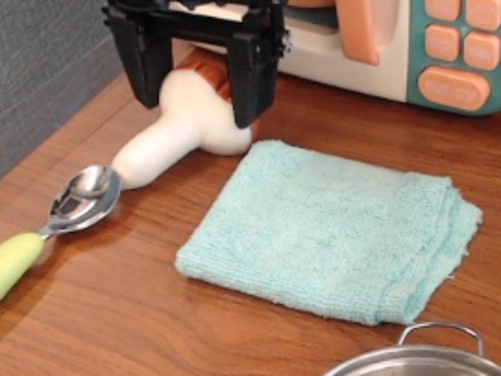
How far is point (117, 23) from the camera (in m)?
0.555
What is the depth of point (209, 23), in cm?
54.7
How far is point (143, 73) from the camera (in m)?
0.570
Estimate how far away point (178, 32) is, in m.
0.556
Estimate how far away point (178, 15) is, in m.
0.555
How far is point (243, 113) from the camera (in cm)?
56.0
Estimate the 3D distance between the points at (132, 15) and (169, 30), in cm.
1.9
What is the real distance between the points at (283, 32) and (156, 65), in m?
0.082
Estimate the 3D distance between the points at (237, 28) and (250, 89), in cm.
2.9
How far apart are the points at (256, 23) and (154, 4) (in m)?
0.067
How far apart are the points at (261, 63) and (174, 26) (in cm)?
5.1
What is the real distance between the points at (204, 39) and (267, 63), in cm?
3.4
